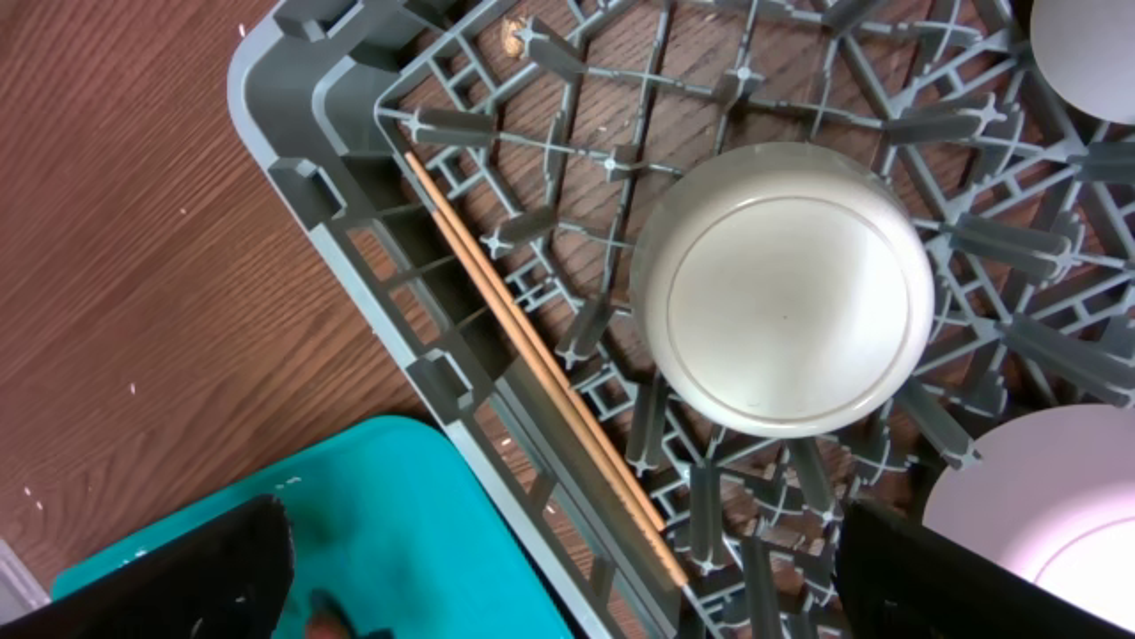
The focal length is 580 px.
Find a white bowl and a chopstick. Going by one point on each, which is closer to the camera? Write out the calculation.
White bowl: at (782, 284), depth ≈ 19.8 cm
Chopstick: at (490, 284), depth ≈ 30.1 cm
Depths: 19.8 < 30.1
Closer to the camera: white bowl
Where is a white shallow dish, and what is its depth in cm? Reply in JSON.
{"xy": [1034, 508], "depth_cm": 20.7}
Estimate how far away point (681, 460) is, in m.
0.313
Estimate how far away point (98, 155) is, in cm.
36.3
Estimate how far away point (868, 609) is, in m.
0.086
